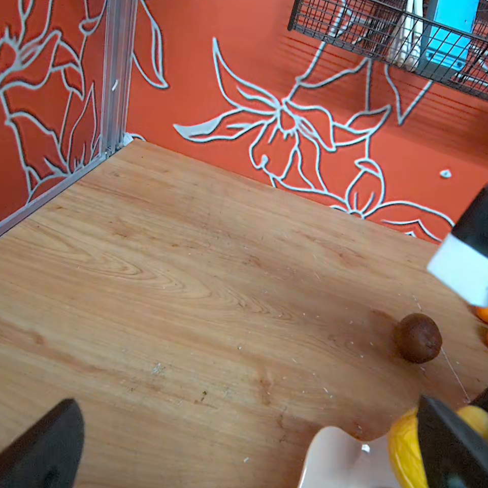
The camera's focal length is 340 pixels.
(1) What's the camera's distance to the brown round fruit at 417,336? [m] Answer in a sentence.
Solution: It's roughly 0.394 meters from the lens.
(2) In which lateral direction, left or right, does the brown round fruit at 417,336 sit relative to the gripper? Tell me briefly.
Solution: Right, no doubt.
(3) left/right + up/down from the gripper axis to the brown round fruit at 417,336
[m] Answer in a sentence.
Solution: You'd move 0.199 meters right and 0.201 meters down.
